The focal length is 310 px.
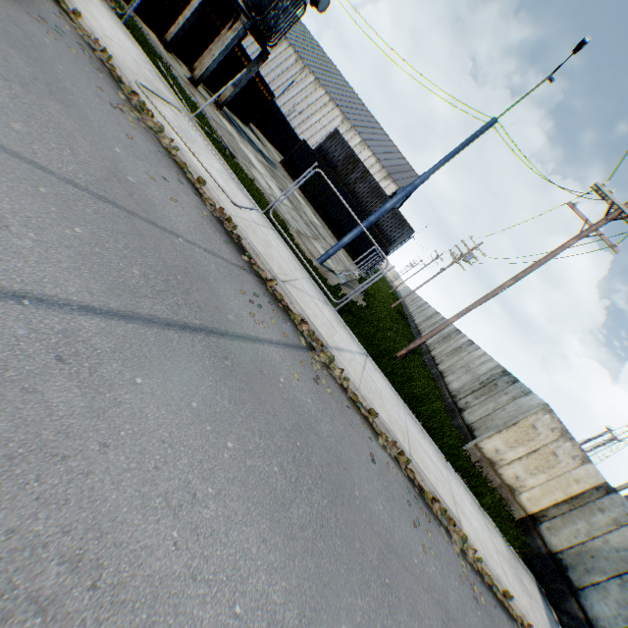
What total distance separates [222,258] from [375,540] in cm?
496

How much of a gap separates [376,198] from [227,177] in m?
23.3

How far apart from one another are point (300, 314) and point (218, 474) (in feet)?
14.6

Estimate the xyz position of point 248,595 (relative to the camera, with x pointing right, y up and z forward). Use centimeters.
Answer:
(-49, -209, 234)

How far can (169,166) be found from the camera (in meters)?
6.37

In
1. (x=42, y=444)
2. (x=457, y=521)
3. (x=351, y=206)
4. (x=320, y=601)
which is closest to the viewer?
(x=42, y=444)

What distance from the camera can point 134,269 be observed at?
3.55 m

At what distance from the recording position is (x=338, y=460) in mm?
4637

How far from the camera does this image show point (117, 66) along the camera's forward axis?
7.14 m

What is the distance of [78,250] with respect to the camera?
3049mm

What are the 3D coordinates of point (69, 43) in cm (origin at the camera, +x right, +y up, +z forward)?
(-471, 520, 604)

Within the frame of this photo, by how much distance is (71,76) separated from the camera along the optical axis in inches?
207

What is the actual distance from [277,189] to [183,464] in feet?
50.8

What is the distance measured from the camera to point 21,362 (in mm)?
2059

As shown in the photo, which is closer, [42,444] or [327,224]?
[42,444]

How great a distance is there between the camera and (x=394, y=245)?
29703 mm

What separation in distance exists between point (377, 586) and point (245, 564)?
6.76 feet

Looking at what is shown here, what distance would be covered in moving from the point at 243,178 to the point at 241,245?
15.8 ft

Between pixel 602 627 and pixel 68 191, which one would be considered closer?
pixel 68 191

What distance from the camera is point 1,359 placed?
198 centimetres

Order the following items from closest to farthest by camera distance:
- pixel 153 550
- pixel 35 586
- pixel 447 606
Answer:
1. pixel 35 586
2. pixel 153 550
3. pixel 447 606

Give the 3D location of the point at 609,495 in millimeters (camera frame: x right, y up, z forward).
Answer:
(10070, -6162, 10688)

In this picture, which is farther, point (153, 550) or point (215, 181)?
point (215, 181)
